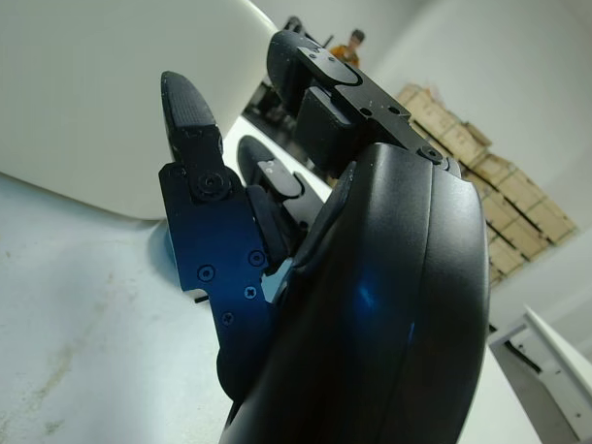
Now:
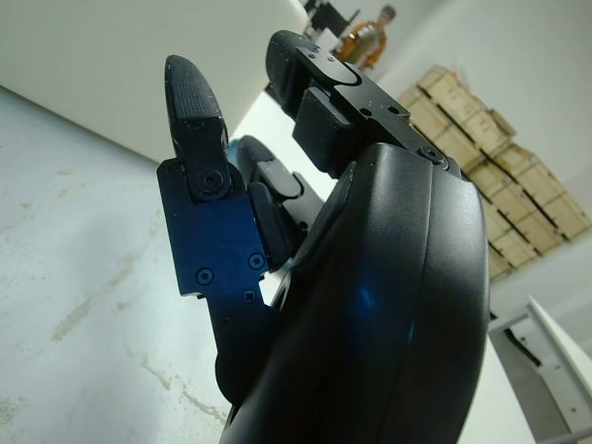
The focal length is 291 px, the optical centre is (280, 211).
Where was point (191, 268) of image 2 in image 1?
on the gripper
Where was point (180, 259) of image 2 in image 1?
on the gripper
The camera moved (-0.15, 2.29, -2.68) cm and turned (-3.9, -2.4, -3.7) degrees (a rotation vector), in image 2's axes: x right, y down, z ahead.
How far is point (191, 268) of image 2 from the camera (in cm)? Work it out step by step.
Same point in image 1: it moves with the camera, so can't triangulate
Depth by eye ≈ 7.4 cm
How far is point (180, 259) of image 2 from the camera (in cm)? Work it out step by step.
Same point in image 1: it moves with the camera, so can't triangulate
Depth by eye ≈ 7.4 cm
